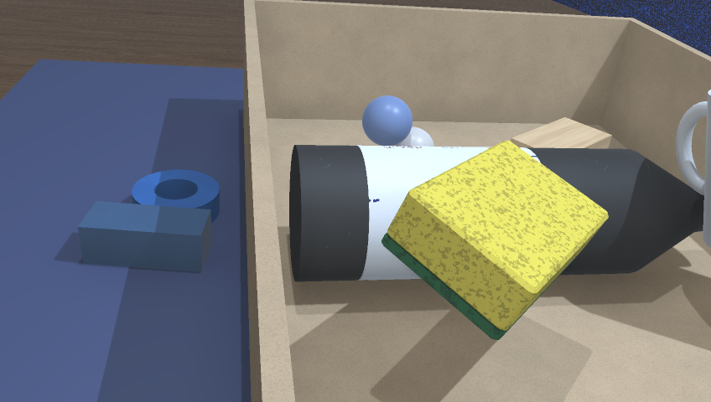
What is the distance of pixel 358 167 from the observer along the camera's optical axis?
0.392 m

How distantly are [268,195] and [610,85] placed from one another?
0.533m

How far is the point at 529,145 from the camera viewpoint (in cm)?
54.2

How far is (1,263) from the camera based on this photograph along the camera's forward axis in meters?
0.423

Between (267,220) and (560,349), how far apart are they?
0.218m

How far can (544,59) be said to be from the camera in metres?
0.675

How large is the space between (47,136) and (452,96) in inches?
15.52

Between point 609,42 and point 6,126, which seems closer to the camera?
point 6,126

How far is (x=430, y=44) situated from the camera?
64.8cm

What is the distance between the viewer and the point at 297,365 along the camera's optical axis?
1.189ft

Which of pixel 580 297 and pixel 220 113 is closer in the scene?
pixel 580 297

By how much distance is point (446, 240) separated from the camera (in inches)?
11.51

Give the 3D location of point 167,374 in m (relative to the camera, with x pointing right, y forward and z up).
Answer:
(-0.102, 0.352, -0.094)

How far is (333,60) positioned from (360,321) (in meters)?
0.322

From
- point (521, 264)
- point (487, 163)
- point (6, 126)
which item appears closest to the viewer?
point (521, 264)

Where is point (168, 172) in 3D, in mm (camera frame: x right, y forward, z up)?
(-146, 509, 22)

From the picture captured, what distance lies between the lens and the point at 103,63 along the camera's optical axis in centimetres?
76.8
